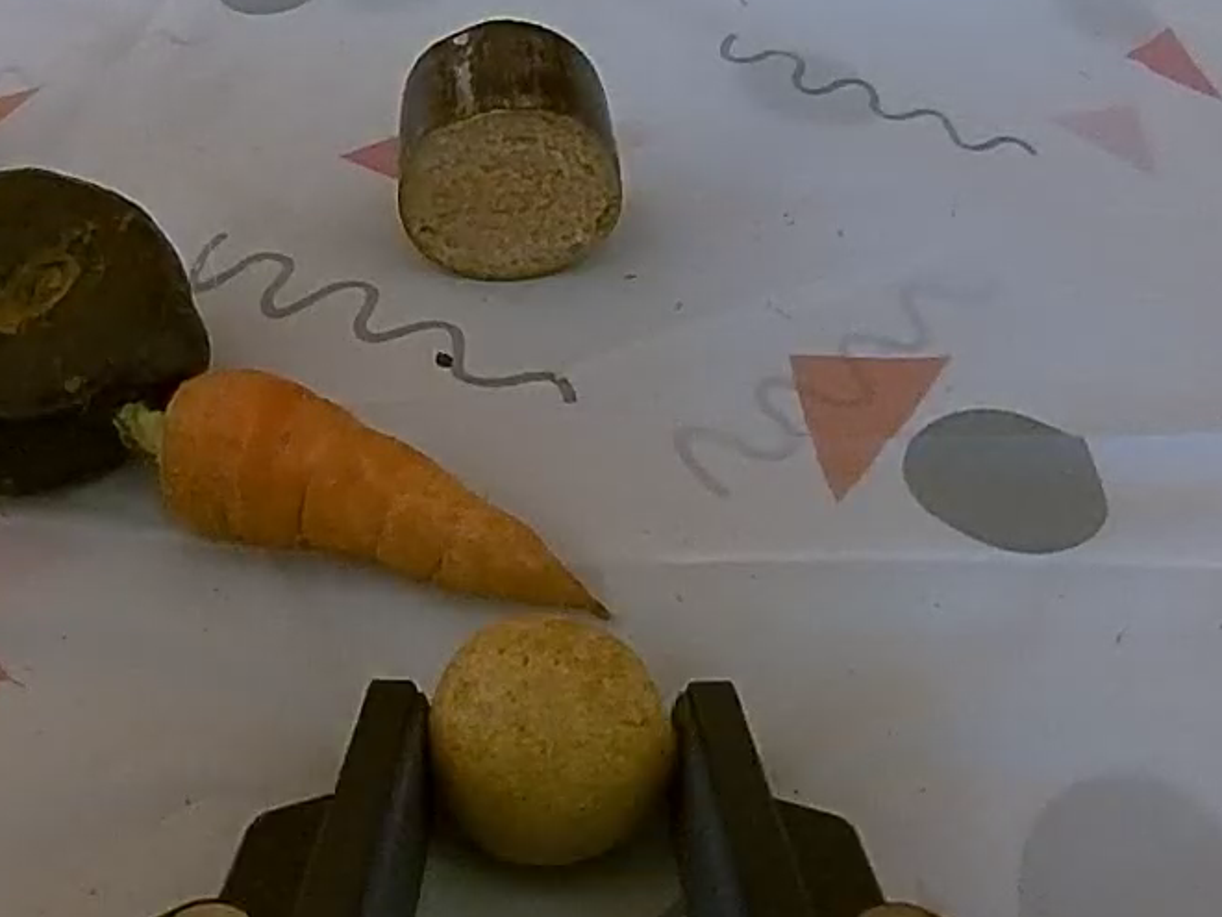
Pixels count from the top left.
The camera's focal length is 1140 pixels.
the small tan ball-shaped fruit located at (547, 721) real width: 2.4 centimeters
